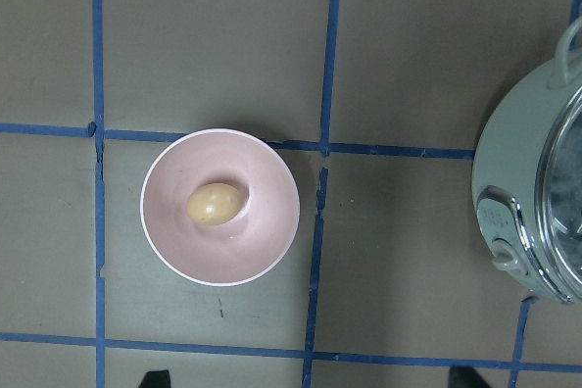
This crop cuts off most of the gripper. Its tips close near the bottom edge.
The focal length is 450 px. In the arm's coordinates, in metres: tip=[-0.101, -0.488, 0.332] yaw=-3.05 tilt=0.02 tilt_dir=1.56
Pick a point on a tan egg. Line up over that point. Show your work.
Tan egg: pixel (215, 204)
Where the gripper would land: (286, 239)
Error right in the image ≈ -0.071 m
Error up in the image ≈ 0.034 m
Image right, in the arm's axes = (cos(yaw), sin(yaw)) = (cos(-3.05), sin(-3.05)) = (-0.996, -0.091)
Image up, in the arm's axes = (-sin(yaw), cos(yaw)) = (0.091, -0.996)
Move = error right × image right + error up × image up = -0.071 × (-0.996, -0.091) + 0.034 × (0.091, -0.996) = (0.074, -0.027) m
New position = tip + move = (-0.101, -0.488) + (0.074, -0.027) = (-0.027, -0.515) m
Length of the move = √(0.074² + (-0.027)²) = 0.079 m
Lined up before moving (within 0.02 m)? 0.079 ≥ 0.02, so no
